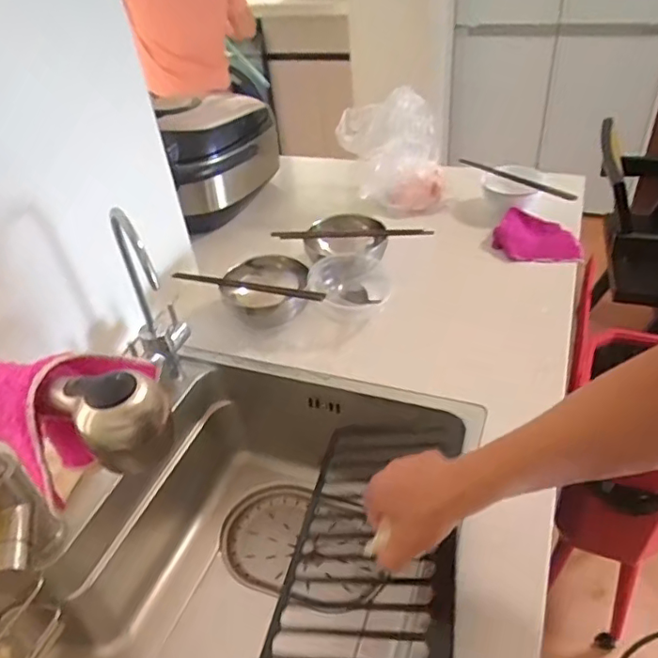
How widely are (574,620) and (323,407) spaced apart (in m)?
0.927

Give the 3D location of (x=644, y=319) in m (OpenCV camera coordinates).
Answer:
(0.949, -0.030, 1.704)

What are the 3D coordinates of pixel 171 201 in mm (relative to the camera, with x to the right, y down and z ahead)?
(-245, -198, 883)

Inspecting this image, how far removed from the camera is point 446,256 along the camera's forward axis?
0.901 meters

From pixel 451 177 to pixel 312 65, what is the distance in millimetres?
1354

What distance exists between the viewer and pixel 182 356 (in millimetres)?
823

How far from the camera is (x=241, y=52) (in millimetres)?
2245

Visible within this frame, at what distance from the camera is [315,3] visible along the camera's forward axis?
216.7 centimetres

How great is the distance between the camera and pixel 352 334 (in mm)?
843

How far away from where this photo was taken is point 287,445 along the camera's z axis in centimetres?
84.6

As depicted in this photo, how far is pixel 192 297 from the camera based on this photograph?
96.0 centimetres

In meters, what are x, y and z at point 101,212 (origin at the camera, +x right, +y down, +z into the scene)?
(-0.383, -0.196, 0.956)

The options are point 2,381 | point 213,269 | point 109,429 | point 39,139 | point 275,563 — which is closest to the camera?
point 109,429

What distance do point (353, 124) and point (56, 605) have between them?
841mm

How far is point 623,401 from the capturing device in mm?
423

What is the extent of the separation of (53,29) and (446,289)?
0.667m

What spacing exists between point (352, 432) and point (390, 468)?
0.173m

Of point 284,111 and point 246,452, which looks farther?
point 284,111

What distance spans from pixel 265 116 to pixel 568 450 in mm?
886

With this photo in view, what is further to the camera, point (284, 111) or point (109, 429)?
point (284, 111)

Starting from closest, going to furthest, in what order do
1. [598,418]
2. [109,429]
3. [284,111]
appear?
1. [109,429]
2. [598,418]
3. [284,111]

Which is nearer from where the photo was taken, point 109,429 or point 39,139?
point 109,429

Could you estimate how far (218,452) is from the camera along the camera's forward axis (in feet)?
2.791
